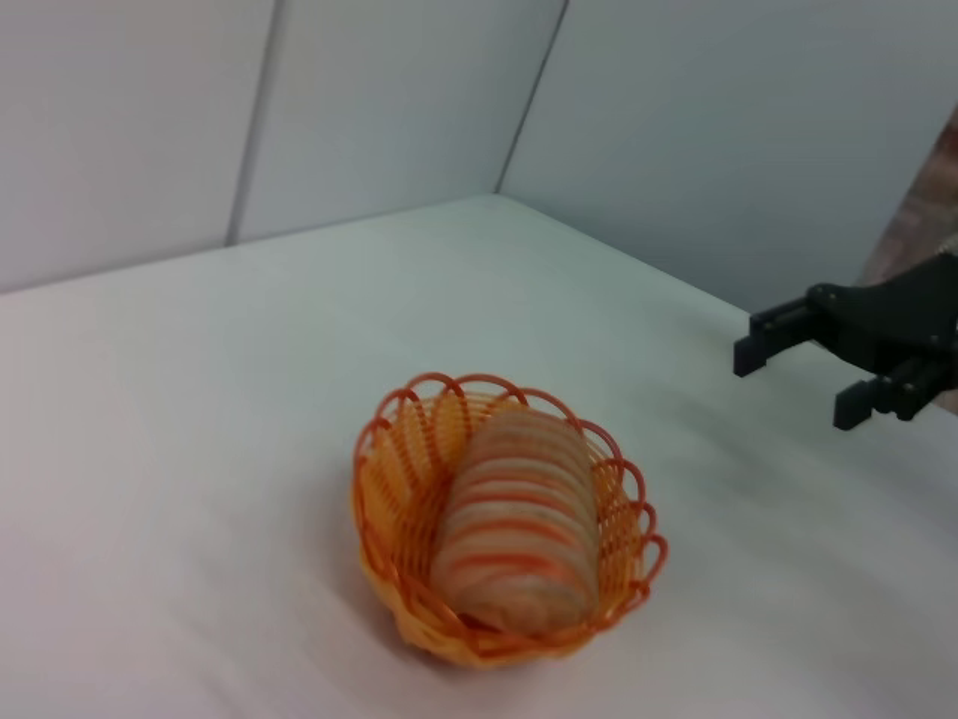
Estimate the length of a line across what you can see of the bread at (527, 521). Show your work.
Real size ≈ 6.2 cm
Edge pixels: (446, 505), (598, 535)
Size in pixels = sqrt((598 - 446)^2 + (535 - 505)^2) = 155 px
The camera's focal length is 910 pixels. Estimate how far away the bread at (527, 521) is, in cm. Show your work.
Distance = focal length * real size / size in pixels = 910 * 6.2 / 155 = 36.4 cm
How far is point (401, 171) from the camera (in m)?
0.77
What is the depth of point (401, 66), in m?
0.69
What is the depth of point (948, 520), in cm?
61.0
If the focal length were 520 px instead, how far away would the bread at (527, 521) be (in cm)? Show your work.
Distance = focal length * real size / size in pixels = 520 * 6.2 / 155 = 20.8 cm
